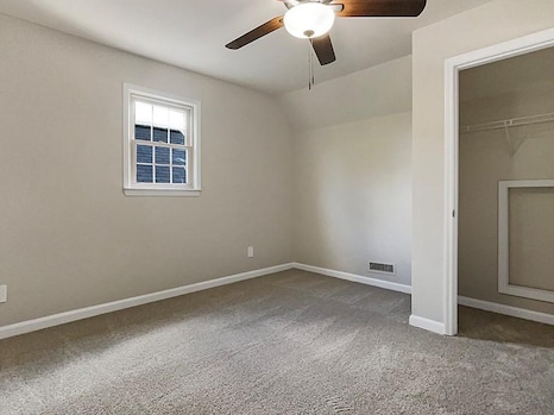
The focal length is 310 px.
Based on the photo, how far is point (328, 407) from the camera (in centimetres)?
172

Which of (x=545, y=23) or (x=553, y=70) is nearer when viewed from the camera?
(x=545, y=23)

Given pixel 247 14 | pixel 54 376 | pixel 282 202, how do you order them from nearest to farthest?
pixel 54 376 < pixel 247 14 < pixel 282 202

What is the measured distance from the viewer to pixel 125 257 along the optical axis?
126 inches

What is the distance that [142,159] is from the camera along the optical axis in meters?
3.41

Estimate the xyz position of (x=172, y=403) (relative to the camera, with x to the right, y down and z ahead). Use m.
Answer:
(-0.57, 1.08, 1.73)

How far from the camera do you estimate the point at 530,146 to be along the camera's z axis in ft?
9.85

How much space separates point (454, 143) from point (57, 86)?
11.3ft

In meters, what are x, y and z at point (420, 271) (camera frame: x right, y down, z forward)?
(1.24, 0.56, 2.78)

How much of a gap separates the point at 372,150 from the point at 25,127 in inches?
146

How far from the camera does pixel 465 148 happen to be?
133 inches

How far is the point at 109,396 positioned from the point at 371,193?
347cm

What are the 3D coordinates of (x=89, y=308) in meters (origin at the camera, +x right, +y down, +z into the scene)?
(-1.77, 0.95, 2.93)

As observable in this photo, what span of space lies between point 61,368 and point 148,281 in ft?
4.38

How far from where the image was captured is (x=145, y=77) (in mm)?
3301

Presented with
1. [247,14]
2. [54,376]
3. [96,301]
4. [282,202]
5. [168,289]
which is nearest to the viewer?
[54,376]

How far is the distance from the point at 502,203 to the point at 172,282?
356 cm

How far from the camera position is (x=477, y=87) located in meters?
3.18

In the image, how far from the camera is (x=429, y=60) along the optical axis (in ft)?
8.77

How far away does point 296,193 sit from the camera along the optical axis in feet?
16.4

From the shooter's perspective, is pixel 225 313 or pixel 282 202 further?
pixel 282 202

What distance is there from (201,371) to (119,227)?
179cm

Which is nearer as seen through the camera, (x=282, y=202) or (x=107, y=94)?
(x=107, y=94)
